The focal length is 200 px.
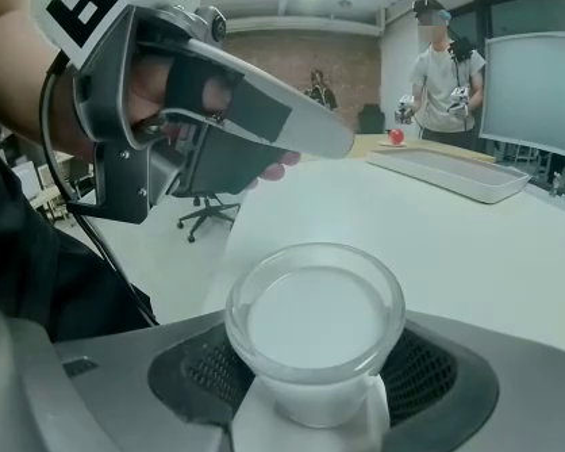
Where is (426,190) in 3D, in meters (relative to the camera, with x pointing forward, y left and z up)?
(0.323, -0.271, 0.066)

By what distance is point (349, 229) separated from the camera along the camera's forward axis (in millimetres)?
252

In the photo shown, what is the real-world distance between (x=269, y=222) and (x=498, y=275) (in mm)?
286

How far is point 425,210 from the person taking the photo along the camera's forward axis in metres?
0.26

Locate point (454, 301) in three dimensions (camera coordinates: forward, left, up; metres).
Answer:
(0.128, -0.138, -0.066)

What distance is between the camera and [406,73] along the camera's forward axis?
235.1 centimetres

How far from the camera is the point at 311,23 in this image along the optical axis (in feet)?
7.80

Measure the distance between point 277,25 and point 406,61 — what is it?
215.5 cm

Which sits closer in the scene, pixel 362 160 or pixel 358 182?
pixel 358 182

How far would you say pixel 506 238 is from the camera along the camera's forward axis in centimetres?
16.7

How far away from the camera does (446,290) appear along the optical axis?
139mm

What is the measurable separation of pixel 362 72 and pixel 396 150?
145.96 inches

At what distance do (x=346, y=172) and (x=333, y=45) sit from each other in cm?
384.7

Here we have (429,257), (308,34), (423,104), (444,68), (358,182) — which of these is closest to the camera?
(429,257)

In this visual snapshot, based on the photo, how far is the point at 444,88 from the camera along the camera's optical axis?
0.88m

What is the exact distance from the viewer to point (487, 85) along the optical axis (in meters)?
1.35

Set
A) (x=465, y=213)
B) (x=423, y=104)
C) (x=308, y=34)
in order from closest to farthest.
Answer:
(x=465, y=213), (x=423, y=104), (x=308, y=34)

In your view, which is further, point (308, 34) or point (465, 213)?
point (308, 34)

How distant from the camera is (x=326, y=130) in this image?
0.327 feet

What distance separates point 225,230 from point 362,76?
359.0 centimetres

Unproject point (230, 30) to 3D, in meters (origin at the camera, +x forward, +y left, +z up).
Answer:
(2.439, 0.967, 3.024)

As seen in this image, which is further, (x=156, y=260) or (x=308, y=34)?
(x=308, y=34)

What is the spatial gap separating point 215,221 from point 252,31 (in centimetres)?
316.5
